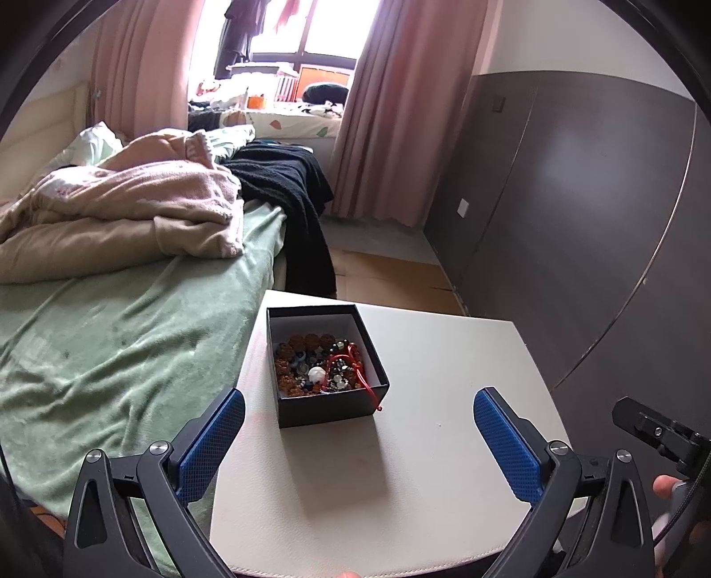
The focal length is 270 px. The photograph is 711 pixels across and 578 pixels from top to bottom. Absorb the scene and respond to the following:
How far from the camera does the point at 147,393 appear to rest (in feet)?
0.711

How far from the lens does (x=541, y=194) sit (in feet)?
2.392

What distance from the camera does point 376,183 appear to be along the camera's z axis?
150.5 cm

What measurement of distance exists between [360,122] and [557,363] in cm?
141.6

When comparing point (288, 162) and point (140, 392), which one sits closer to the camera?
point (140, 392)

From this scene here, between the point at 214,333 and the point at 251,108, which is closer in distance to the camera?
the point at 214,333

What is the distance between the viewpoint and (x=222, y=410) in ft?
0.280

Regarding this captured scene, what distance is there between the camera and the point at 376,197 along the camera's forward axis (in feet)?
5.125

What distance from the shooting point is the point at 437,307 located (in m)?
1.191

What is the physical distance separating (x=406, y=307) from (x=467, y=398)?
842mm

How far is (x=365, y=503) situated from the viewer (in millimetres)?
200

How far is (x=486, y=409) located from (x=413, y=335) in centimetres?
29.0

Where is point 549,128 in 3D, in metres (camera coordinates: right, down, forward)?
(0.689, -0.650, 0.635)

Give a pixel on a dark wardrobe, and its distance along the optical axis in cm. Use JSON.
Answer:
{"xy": [578, 200], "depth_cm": 57.0}

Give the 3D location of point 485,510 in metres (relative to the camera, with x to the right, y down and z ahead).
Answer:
(0.131, 0.206, 0.202)

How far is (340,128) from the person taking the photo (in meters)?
1.229

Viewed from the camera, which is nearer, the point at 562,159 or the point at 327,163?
the point at 562,159

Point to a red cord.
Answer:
(361,376)

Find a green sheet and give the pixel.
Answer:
(111,356)

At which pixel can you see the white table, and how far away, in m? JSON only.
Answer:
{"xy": [445, 400], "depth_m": 0.308}

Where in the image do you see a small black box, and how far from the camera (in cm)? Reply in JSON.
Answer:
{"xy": [331, 406], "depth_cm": 23.5}

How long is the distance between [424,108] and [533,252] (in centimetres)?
103.3

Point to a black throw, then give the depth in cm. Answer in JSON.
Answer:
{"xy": [289, 187], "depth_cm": 67.7}
